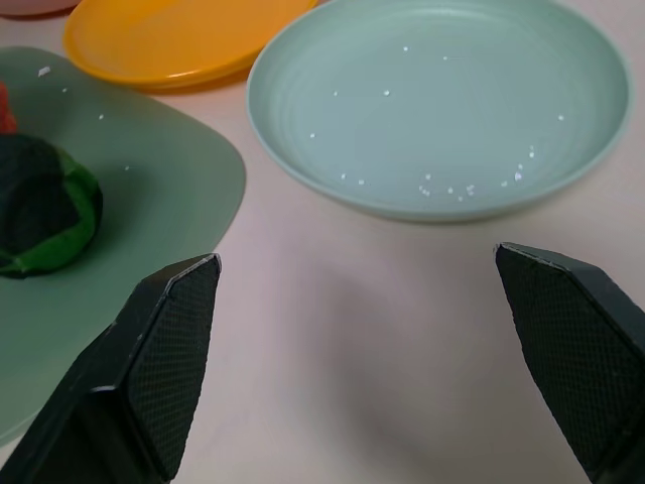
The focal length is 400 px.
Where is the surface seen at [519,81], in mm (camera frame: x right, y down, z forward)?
(117, -92, 227)

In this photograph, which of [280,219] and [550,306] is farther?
[280,219]

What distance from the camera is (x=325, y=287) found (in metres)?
0.170

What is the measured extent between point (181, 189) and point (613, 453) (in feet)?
0.664

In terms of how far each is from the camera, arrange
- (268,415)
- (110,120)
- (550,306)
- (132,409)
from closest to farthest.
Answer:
1. (132,409)
2. (550,306)
3. (268,415)
4. (110,120)

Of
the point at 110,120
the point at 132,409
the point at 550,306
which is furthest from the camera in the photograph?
the point at 110,120

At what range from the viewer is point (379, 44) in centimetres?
26.1

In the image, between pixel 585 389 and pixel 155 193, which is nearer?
pixel 585 389

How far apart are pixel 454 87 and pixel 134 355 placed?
0.231m

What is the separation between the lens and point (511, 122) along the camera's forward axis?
0.211 m

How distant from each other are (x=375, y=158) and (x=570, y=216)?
9.5 centimetres

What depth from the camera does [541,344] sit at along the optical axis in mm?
81

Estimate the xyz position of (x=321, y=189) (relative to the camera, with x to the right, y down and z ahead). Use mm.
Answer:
(2, -25, 187)

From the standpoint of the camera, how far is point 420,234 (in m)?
0.181

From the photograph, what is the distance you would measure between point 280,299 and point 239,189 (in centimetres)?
7.1

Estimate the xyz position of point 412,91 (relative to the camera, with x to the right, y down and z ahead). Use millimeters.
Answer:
(56, -89, 234)

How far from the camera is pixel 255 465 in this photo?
0.133 m

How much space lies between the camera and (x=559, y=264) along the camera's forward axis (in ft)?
0.255

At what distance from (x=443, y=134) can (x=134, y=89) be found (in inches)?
8.04

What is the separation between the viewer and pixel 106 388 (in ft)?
0.178

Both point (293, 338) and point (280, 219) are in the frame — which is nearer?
point (293, 338)

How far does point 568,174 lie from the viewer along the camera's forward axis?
173 millimetres

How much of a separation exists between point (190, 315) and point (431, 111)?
191 mm
